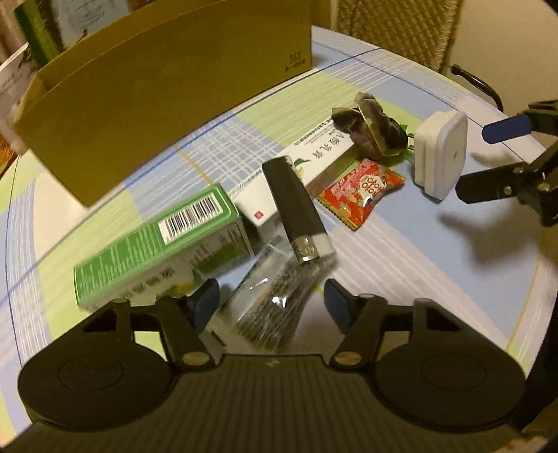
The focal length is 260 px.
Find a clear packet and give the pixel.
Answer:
(272, 300)

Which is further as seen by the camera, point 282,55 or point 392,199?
point 282,55

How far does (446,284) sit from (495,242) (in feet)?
0.244

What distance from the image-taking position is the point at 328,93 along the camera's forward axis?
28.6 centimetres

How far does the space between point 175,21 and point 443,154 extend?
0.794 ft

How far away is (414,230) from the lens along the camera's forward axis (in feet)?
0.598

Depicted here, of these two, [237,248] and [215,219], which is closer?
[215,219]

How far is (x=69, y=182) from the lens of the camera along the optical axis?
0.637 feet

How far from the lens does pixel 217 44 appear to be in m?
0.208

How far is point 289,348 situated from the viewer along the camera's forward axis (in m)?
0.150

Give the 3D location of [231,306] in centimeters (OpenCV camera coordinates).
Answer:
(-2.4, 5.0, 14.6)

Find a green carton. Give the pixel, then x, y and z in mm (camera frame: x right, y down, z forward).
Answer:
[157,244], at (-64, 13, 135)

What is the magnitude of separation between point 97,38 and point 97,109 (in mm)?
217

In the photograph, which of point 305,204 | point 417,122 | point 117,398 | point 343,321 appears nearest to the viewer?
point 117,398

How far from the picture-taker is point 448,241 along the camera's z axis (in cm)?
17.3

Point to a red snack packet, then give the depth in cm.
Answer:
[363,188], 18.9 cm

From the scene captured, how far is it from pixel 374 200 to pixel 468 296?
4.26 inches

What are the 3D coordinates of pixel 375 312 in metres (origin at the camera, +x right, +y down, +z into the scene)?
(0.037, 0.033, 0.084)

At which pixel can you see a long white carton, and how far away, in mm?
(314, 157), 196 mm

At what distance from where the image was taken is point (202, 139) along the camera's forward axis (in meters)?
0.263

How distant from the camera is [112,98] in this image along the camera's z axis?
176 millimetres
